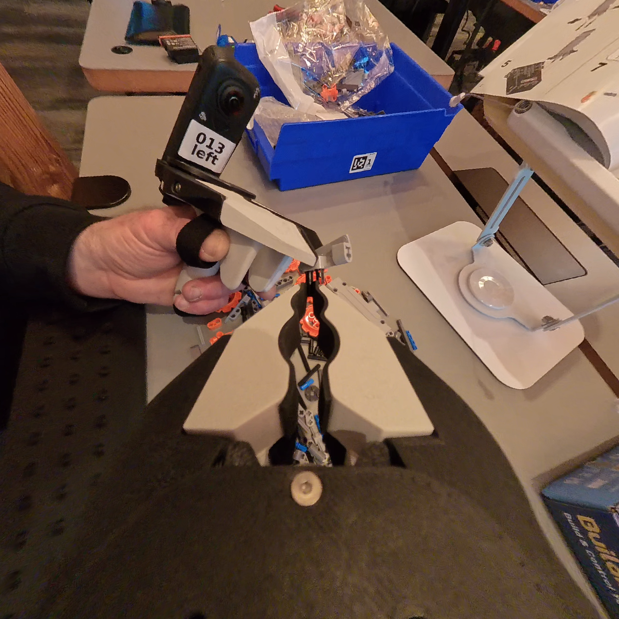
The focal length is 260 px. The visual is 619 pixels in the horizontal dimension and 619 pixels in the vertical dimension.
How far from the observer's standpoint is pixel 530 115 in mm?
219

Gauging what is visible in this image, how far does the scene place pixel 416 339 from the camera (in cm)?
31.0

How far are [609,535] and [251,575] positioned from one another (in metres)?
0.313

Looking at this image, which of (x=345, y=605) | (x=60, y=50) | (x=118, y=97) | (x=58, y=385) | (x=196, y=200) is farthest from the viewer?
(x=60, y=50)

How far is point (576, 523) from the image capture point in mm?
218

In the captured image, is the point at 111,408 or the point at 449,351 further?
the point at 449,351

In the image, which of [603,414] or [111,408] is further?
[603,414]

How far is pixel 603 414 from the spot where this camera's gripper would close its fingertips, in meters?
0.383

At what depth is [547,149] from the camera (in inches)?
8.40

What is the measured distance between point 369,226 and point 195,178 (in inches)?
10.85

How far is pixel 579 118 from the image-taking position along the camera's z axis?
0.189m

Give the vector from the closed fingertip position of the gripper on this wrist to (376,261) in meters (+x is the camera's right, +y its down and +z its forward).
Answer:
(0.092, -0.051, 0.206)

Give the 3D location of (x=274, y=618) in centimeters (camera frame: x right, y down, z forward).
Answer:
(-0.5, 4.3, 3.6)

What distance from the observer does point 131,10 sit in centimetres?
53.9

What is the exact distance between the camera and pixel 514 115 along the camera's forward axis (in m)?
0.230

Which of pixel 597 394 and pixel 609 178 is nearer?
pixel 609 178

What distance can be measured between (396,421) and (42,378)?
0.302m

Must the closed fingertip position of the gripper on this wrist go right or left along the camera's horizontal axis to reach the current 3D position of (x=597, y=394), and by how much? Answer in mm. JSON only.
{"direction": "right", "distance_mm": 337}

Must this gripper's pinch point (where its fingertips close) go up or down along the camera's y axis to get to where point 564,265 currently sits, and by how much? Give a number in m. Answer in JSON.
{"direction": "up", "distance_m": 0.053}

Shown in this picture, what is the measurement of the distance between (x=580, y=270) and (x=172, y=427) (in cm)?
56.5

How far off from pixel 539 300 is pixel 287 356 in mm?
408

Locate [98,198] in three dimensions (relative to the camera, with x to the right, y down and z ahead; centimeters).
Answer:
(-28.0, -14.8, 34.5)

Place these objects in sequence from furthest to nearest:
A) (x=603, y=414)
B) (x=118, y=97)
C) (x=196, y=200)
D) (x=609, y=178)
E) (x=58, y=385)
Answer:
1. (x=118, y=97)
2. (x=603, y=414)
3. (x=58, y=385)
4. (x=609, y=178)
5. (x=196, y=200)

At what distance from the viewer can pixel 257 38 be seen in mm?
380

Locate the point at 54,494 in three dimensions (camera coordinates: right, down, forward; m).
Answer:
(-0.188, 0.136, 0.191)

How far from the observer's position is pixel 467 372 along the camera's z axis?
0.298 meters

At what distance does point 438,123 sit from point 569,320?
1.050ft
